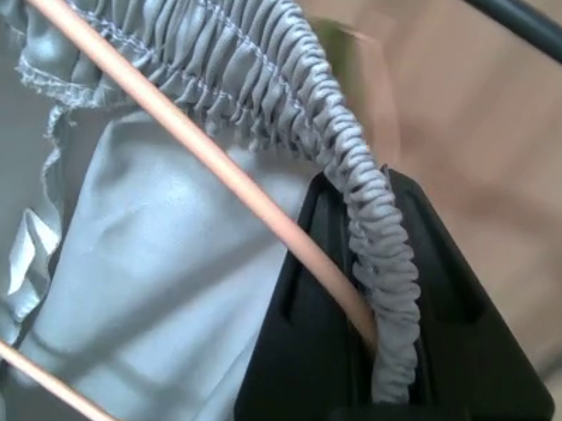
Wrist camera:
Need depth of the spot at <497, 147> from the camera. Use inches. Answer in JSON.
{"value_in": 25}
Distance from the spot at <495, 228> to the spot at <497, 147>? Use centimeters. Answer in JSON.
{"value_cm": 15}
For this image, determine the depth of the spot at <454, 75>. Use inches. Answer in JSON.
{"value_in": 24}
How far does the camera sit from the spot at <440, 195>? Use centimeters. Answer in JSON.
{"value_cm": 72}
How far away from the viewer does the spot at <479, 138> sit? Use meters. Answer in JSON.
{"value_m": 0.64}
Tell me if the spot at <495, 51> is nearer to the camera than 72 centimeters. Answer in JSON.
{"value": true}
